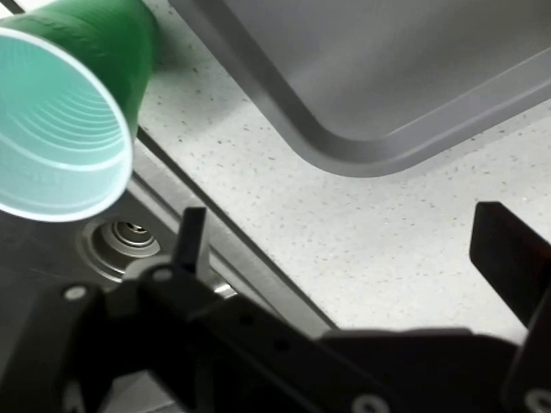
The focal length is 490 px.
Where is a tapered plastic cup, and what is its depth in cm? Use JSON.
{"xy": [26, 85], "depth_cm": 25.5}
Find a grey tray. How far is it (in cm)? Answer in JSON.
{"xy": [394, 37], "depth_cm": 28.0}
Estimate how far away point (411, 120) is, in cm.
31.0
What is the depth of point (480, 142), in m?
0.319
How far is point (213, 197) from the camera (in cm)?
36.4
